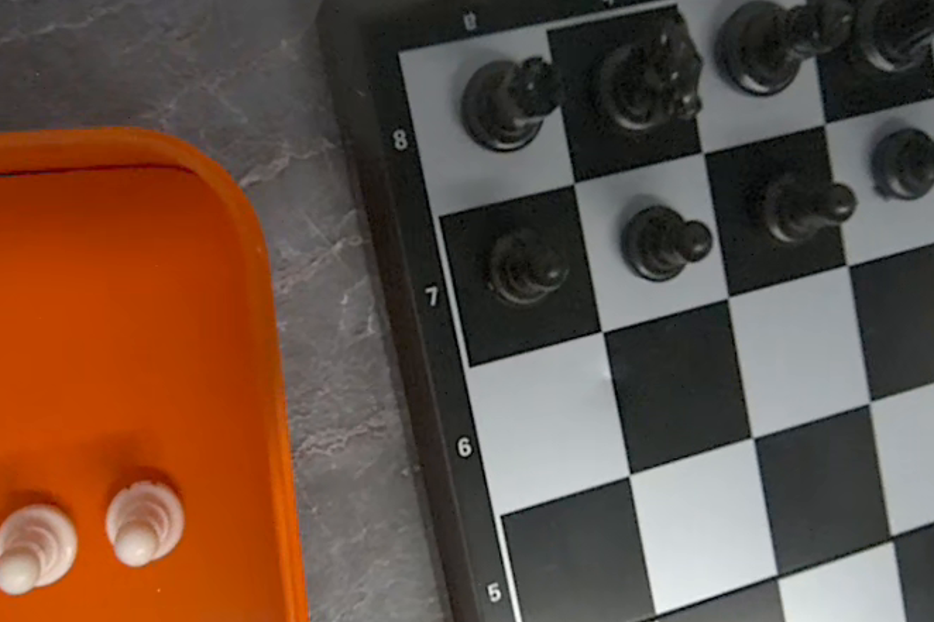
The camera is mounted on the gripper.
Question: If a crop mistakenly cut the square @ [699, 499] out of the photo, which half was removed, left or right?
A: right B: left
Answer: A

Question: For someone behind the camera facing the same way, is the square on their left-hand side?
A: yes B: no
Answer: B

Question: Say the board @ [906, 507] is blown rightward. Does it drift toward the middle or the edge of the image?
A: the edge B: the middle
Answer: A

